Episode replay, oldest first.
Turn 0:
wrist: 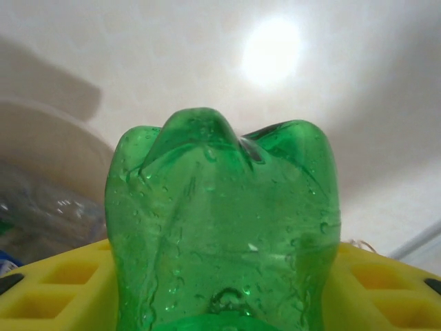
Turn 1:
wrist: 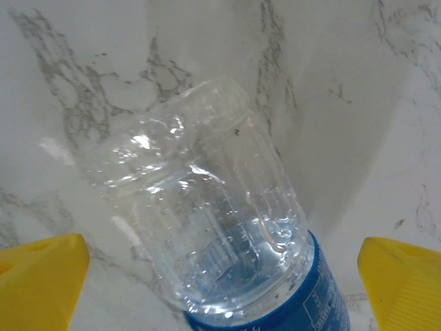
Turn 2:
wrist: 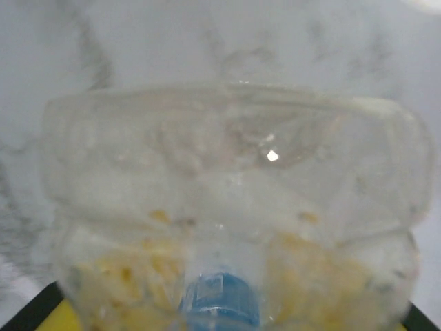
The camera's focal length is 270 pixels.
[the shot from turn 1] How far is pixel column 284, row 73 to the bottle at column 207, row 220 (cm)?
Around 8.5 cm.
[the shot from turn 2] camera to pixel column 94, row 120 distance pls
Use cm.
Around 11.7 cm.
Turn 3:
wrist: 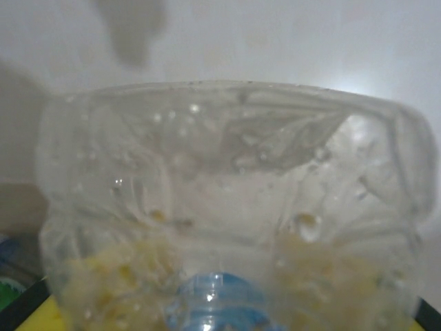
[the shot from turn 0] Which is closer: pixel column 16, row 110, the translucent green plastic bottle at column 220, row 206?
The translucent green plastic bottle at column 220, row 206.
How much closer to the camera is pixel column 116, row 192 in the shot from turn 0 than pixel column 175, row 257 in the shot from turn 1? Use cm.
6.9 cm.
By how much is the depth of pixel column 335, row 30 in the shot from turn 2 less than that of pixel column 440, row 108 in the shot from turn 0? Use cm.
29.6 cm.
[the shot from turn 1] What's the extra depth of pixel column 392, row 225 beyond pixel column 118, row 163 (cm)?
Around 3.5 cm.
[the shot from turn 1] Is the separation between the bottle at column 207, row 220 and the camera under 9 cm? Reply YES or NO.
NO.
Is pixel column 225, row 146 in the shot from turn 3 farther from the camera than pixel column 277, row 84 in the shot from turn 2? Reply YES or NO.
YES.
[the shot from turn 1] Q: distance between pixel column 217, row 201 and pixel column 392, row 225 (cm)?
Around 11.1 cm.
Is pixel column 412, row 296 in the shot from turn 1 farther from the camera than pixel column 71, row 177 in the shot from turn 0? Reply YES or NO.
NO.
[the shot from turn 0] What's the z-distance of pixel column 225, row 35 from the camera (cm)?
Around 35.2 cm.
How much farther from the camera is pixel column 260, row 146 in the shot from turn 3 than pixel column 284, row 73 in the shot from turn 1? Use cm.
16.8 cm.
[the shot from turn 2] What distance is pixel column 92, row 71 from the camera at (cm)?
Around 11.3 cm.
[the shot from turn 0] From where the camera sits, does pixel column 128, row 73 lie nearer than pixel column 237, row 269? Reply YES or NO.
NO.
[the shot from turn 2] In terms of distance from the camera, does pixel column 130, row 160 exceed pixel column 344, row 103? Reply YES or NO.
NO.
